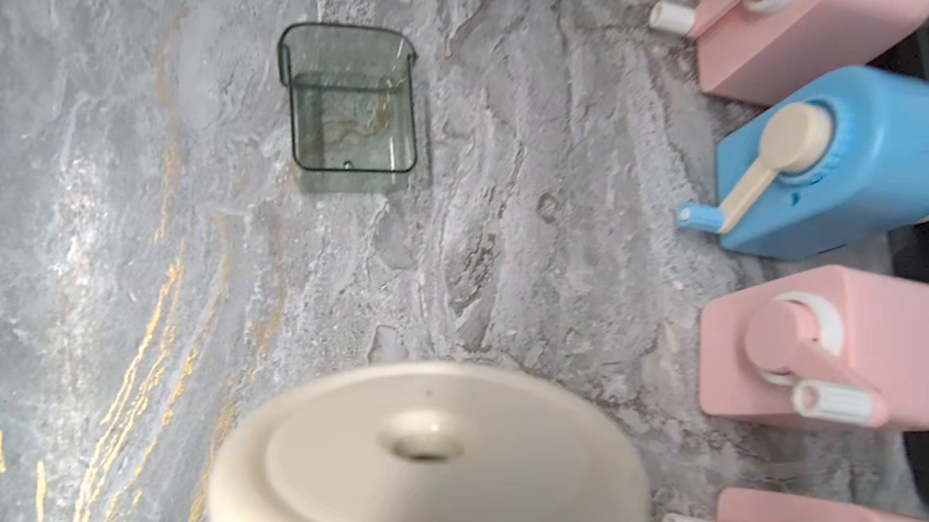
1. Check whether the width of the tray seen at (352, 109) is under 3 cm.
no
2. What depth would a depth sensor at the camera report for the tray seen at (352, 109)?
23.8 cm
